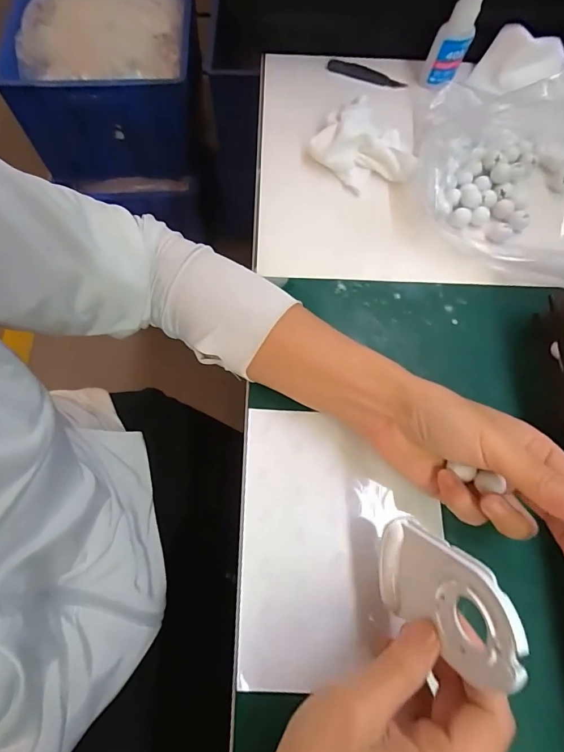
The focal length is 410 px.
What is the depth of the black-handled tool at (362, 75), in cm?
42.4
